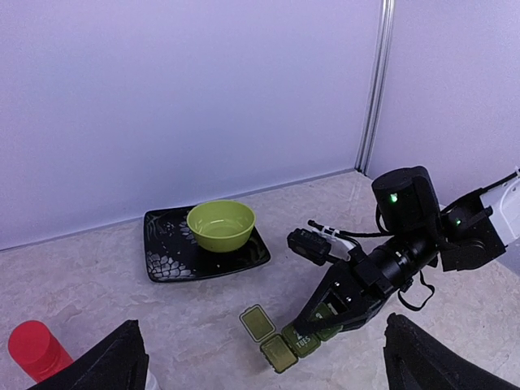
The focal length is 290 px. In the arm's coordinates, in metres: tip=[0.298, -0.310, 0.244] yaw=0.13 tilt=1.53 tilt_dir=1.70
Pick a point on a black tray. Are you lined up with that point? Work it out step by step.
Black tray: pixel (175, 259)
Spot straight below the gripper: below the picture
Gap right in the picture ~ -0.118 m
Gap up in the picture ~ 0.283 m
Picture right, in the arm's axes = (cos(yaw), sin(yaw)) = (cos(0.13), sin(0.13)) = (0.992, 0.130)
Picture up, in the arm's axes = (-sin(yaw), cos(yaw)) = (-0.130, 0.992)
Move = gap right * picture right + gap up * picture up = -0.118 * (0.992, 0.130) + 0.283 * (-0.130, 0.992) = (-0.154, 0.265) m
New position = tip + move = (0.298, -0.310) + (-0.154, 0.265) = (0.144, -0.045) m
Distance to move = sqrt((-0.154)**2 + 0.265**2) = 0.306 m
Lined up (within 0.02 m)? 0.306 >= 0.02, so no
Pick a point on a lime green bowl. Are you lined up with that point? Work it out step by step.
Lime green bowl: pixel (221, 225)
Spot straight below the gripper: below the picture
Gap right in the picture ~ -0.053 m
Gap up in the picture ~ 0.365 m
Picture right, in the arm's axes = (cos(yaw), sin(yaw)) = (cos(0.13), sin(0.13)) = (0.992, 0.130)
Picture up, in the arm's axes = (-sin(yaw), cos(yaw)) = (-0.130, 0.992)
Move = gap right * picture right + gap up * picture up = -0.053 * (0.992, 0.130) + 0.365 * (-0.130, 0.992) = (-0.100, 0.355) m
New position = tip + move = (0.298, -0.310) + (-0.100, 0.355) = (0.198, 0.045) m
Distance to move = sqrt((-0.100)**2 + 0.355**2) = 0.369 m
Lined up (within 0.02 m)? 0.369 >= 0.02, so no
